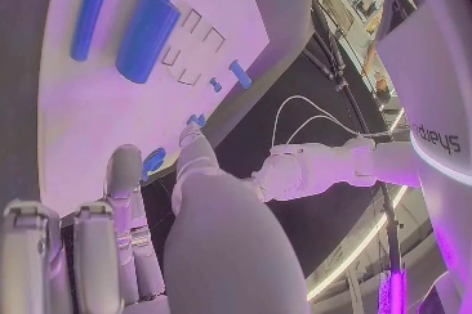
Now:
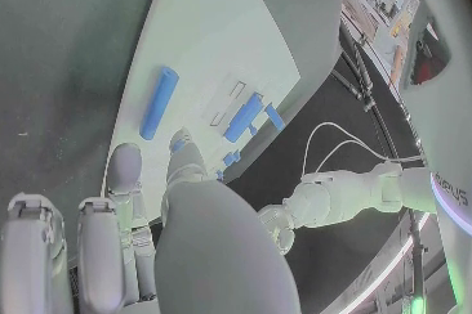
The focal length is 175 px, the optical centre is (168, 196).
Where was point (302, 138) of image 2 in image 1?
[271, 109]
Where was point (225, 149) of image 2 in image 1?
[189, 111]
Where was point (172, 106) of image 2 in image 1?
[114, 30]
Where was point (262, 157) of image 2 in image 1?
[231, 131]
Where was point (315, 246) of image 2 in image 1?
[286, 220]
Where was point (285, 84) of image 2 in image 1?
[252, 40]
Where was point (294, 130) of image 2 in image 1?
[264, 103]
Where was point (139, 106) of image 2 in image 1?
[72, 24]
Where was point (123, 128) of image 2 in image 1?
[54, 51]
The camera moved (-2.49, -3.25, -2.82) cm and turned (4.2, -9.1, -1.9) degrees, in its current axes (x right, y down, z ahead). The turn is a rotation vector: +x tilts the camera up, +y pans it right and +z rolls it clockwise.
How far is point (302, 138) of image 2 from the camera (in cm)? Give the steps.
Same point in image 1: (271, 109)
Lens distortion: too large to triangulate
Estimated depth ≈ 63.2 cm
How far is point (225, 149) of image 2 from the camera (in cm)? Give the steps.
Same point in image 1: (189, 111)
Lens distortion: too large to triangulate
Estimated depth ≈ 33.3 cm
